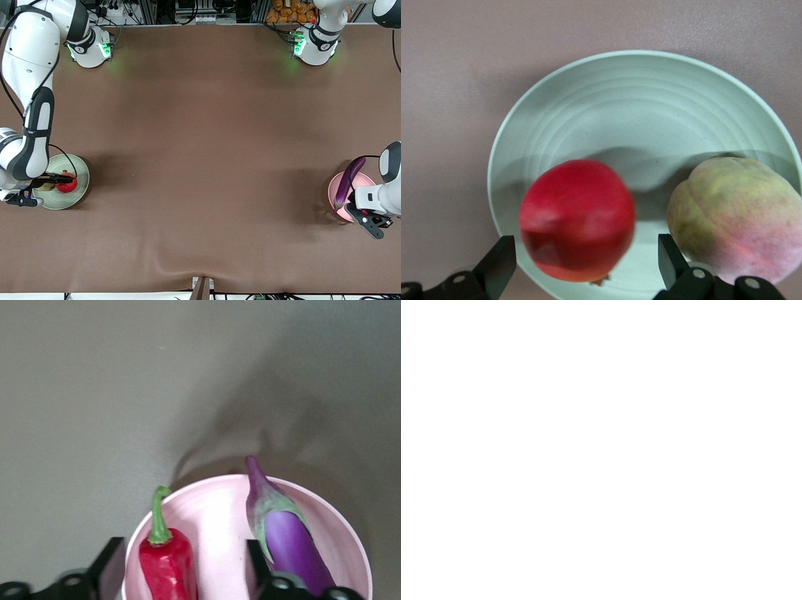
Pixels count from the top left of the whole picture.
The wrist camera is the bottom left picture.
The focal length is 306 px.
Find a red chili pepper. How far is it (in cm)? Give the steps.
Pixel: (170, 576)
Endpoints: (140, 565), (192, 558)
Span in the image = √((192 - 140)² + (565 - 558)²) = 52 px
Physical span ≈ 4.0 cm
Depth = focal length · physical span / span in the image = 306 · 4.0 / 52 = 23.5 cm
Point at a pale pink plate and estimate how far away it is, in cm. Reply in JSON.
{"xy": [218, 512], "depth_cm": 25.4}
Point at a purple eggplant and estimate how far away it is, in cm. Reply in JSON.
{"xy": [289, 543], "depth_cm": 20.3}
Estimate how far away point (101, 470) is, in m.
0.26
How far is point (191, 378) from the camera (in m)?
0.24
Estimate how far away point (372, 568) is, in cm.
25.5
